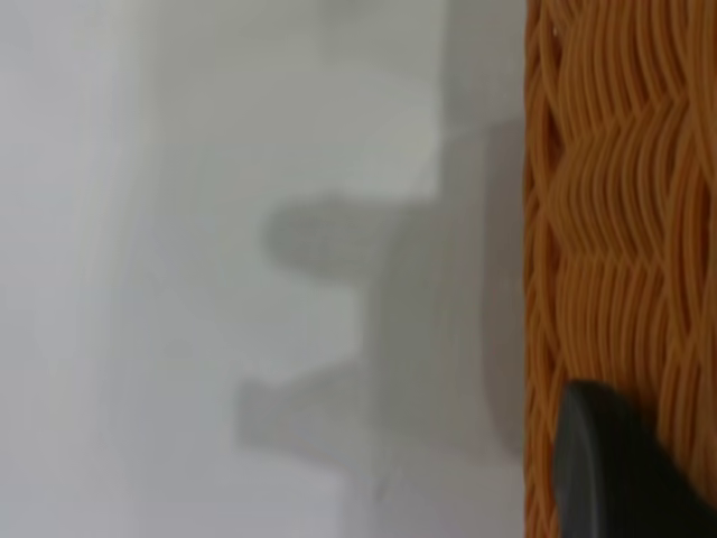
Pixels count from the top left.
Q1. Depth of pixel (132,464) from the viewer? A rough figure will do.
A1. About 11 inches.

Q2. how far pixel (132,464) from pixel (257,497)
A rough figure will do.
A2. About 2 inches.

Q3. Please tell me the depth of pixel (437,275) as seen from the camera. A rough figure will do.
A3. About 11 inches from the camera.

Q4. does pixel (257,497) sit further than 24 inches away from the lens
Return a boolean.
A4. False

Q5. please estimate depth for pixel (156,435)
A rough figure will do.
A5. Roughly 11 inches from the viewpoint.

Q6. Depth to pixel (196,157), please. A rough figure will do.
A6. Somewhere near 11 inches.

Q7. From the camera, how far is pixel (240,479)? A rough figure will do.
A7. Approximately 11 inches.

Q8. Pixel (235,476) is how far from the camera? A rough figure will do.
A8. About 11 inches.

